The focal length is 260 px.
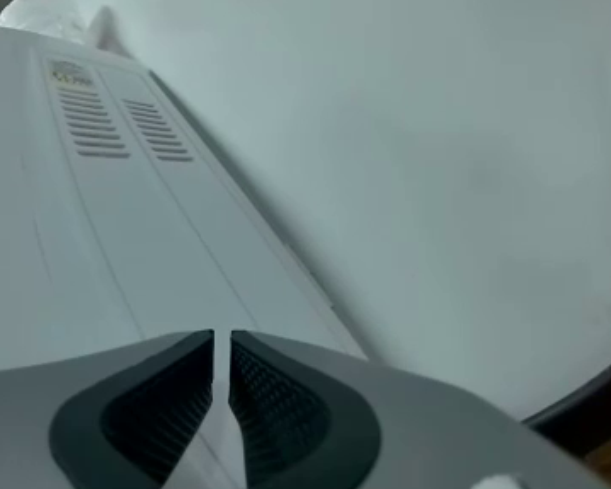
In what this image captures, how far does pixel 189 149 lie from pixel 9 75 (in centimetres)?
21.8

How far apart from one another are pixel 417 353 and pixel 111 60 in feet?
1.863

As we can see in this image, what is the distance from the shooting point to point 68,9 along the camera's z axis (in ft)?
0.960

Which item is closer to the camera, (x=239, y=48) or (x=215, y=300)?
(x=215, y=300)

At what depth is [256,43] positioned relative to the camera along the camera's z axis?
0.262m

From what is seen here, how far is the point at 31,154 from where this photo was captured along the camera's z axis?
0.361ft

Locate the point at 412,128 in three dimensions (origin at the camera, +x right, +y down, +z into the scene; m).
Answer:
(0.104, -0.103, 0.231)

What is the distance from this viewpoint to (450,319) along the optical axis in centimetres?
25.3

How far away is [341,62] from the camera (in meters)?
0.237

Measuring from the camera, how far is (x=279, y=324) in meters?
0.211

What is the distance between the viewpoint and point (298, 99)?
262mm

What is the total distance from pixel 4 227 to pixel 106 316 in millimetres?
82

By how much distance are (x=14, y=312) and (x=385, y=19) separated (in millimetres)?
370

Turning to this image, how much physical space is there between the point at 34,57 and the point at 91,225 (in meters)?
0.262

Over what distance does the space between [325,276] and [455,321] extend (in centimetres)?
13.8

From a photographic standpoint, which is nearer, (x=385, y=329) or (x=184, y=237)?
(x=184, y=237)

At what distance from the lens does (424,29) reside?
0.662 ft

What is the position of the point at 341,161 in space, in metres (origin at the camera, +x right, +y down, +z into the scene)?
(0.038, -0.083, 0.261)

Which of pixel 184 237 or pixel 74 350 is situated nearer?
pixel 74 350

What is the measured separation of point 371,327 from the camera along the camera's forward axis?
0.934 feet

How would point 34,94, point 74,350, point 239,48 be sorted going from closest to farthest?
point 74,350 → point 34,94 → point 239,48

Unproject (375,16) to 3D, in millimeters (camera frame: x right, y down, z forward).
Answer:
(86, -224, 212)

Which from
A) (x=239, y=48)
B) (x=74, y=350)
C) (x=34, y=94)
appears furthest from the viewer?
(x=239, y=48)
